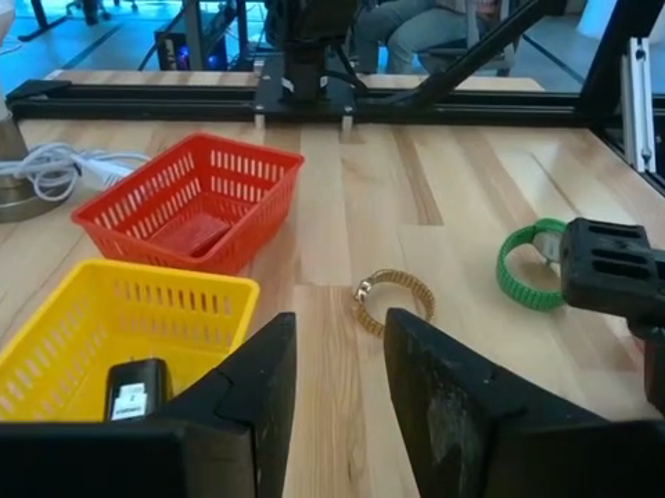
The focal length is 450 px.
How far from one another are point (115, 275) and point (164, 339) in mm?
52

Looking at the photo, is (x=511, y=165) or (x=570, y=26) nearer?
(x=511, y=165)

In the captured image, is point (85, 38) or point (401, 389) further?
point (85, 38)

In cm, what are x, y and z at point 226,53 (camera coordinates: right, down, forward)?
(-63.0, -115.8, 261.6)

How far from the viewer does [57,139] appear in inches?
19.86

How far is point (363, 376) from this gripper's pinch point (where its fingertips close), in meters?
0.18

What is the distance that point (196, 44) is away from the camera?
5.782ft

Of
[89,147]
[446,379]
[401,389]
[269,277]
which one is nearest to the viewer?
[446,379]

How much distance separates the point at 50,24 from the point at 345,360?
4.47 meters

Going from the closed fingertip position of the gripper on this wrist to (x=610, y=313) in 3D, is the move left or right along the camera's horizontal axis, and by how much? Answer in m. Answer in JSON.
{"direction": "right", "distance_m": 0.125}

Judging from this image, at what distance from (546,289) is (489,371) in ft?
1.00

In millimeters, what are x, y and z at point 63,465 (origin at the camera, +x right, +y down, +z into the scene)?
(-21, 17, 33)

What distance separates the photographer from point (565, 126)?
58.3 cm

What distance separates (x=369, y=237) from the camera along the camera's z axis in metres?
0.39

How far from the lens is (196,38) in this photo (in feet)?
5.72

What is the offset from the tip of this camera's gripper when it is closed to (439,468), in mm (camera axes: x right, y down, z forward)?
(15, 17, -34)

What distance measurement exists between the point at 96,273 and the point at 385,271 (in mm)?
194

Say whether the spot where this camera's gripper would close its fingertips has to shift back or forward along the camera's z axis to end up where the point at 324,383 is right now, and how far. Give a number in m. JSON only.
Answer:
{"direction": "forward", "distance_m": 0.162}

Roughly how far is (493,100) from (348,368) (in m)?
0.46

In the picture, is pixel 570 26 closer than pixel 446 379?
No

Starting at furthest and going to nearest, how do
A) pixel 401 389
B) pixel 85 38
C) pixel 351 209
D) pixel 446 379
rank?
1. pixel 85 38
2. pixel 351 209
3. pixel 401 389
4. pixel 446 379

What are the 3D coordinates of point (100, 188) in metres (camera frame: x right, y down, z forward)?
(-0.213, -0.055, 0.397)

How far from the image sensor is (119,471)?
34 mm

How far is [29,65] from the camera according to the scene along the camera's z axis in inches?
112.10

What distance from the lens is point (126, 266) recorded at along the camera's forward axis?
25.7 cm

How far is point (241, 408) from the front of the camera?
0.196 feet

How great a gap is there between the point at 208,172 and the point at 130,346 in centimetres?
18.8
